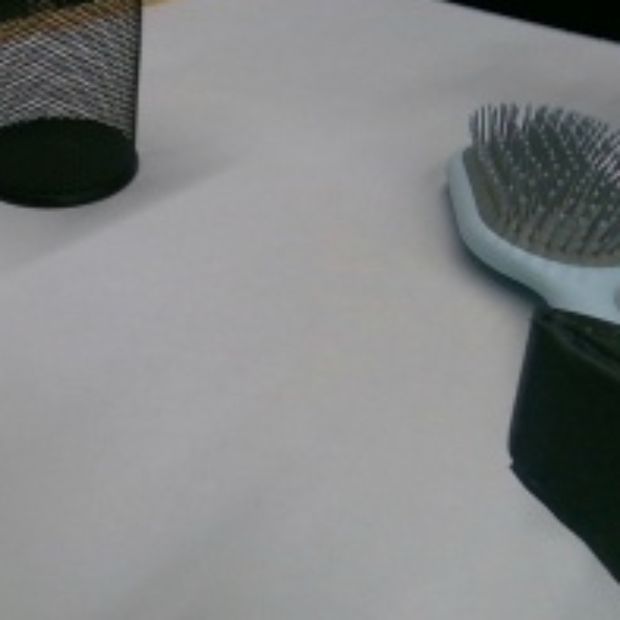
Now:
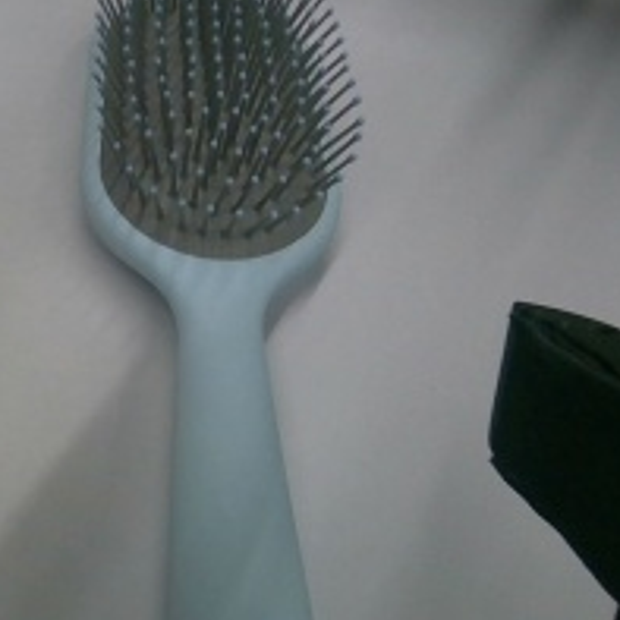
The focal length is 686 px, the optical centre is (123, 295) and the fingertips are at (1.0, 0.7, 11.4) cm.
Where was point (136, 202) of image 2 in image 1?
[512, 231]
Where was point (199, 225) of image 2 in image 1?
[560, 245]
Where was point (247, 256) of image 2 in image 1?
[596, 266]
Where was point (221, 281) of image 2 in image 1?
[581, 277]
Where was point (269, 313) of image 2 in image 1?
[617, 302]
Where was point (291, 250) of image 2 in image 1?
out of view
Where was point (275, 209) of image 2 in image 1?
[611, 242]
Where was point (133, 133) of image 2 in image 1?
[504, 196]
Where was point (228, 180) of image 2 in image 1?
[576, 224]
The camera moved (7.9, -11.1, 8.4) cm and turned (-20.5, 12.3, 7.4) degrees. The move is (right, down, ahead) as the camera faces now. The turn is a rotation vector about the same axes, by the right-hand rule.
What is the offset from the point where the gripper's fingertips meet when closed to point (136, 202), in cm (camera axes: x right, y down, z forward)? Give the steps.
In image 1: (512, 231)
Lens distortion: small
With the camera's turn undone = (512, 231) rotated by (20.5, -12.3, -7.4) degrees = (339, -61)
Disparity in y = -61 − 202 = -263 px
Pixels from centre = -61 − 295 = -356 px
Depth = (focal length × move down − pixels from centre × move ahead) ÷ disparity = (686 × (-11.1) − (-356) × 8.4) ÷ (-263) = (-7614.6 − (-2990.4)) ÷ (-263) = -4624.2 ÷ (-263) = 17.6 cm
Right of the camera = (x − centre x) × depth ÷ focal length = (136 − 123) × 17.6 ÷ 686 = 0.3 cm
Down from the camera = (y − centre y) × depth ÷ focal length = (202 − 295) × 17.6 ÷ 686 = -2.4 cm
Offset = (right, down, depth) − fingertips = (0.3, -2.4, 17.6) − (1.0, 0.7, 11.4) = (-0.7, -3.1, 6.2) cm
Between the fingers? no
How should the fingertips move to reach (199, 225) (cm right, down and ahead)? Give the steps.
In image 1: (560, 245)
Lens distortion: small
With the camera's turn undone = (560, 245) rotated by (20.5, -12.3, -7.4) degrees = (382, -49)
Disparity in y = -49 − 225 = -274 px
Pixels from centre = -49 − 295 = -344 px
Depth = (focal length × move down − pixels from centre × move ahead) ÷ disparity = (686 × (-11.1) − (-344) × 8.4) ÷ (-274) = (-7614.6 − (-2889.6)) ÷ (-274) = -4725 ÷ (-274) = 17.2 cm
Right of the camera = (x − centre x) × depth ÷ focal length = (199 − 123) × 17.2 ÷ 686 = 1.9 cm
Down from the camera = (y − centre y) × depth ÷ focal length = (225 − 295) × 17.2 ÷ 686 = -1.8 cm
Offset = (right, down, depth) − fingertips = (1.9, -1.8, 17.2) − (1.0, 0.7, 11.4) = (0.9, -2.5, 5.8) cm
Between the fingers? no
